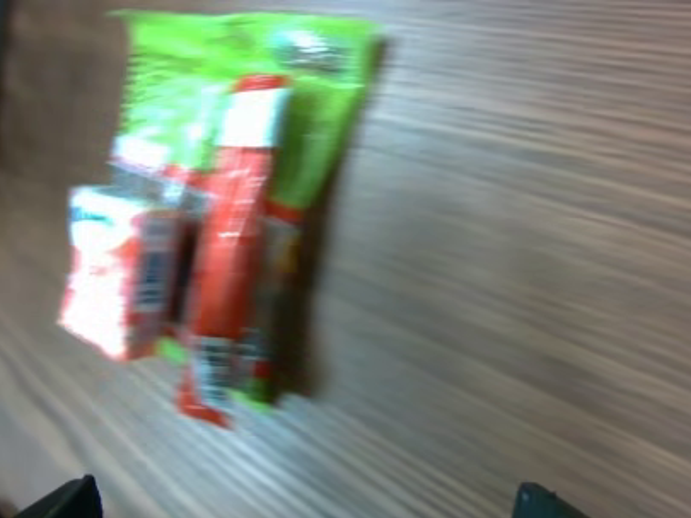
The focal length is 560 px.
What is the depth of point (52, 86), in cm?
37.2
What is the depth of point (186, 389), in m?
0.249
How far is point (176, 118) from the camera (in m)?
0.270
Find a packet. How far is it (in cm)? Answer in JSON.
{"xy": [123, 229], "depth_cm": 24.3}
